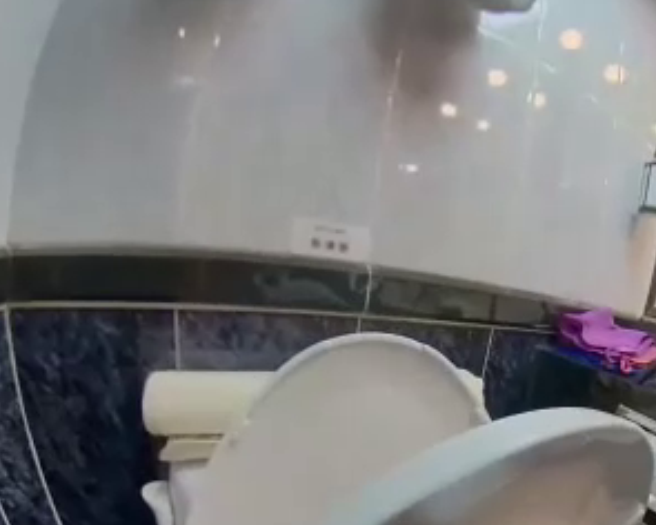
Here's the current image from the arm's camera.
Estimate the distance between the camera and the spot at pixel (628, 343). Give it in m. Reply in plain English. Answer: The depth of the spot at pixel (628, 343) is 0.43 metres.
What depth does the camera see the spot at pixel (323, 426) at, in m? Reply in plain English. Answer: The z-distance from the camera to the spot at pixel (323, 426) is 0.25 metres.
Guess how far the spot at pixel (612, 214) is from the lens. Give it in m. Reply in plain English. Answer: The spot at pixel (612, 214) has a depth from the camera of 0.54 metres.
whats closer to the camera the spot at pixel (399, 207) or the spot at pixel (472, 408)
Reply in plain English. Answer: Comparing the spot at pixel (399, 207) and the spot at pixel (472, 408), the smaller distance from the camera belongs to the spot at pixel (472, 408).
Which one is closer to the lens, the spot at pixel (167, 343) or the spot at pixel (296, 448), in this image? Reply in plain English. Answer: In the comparison between the spot at pixel (167, 343) and the spot at pixel (296, 448), the closer to the camera is the spot at pixel (296, 448).
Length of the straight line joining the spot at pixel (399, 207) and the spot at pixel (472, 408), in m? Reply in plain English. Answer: Taking depth into account, the spot at pixel (399, 207) and the spot at pixel (472, 408) are 0.29 metres apart.
